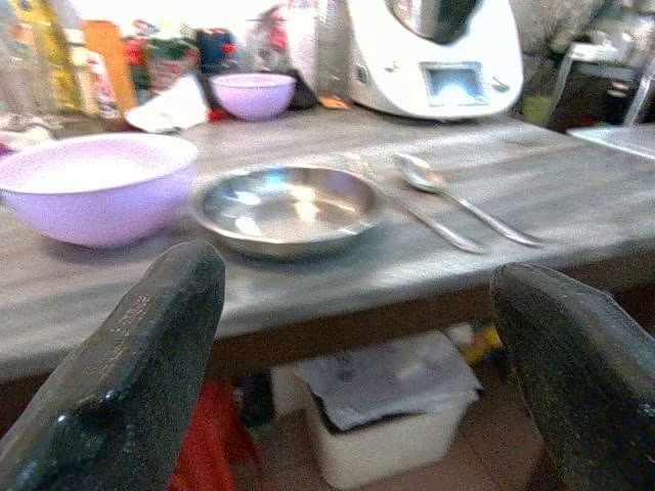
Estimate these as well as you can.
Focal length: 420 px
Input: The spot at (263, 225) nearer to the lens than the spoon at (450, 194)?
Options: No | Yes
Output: Yes
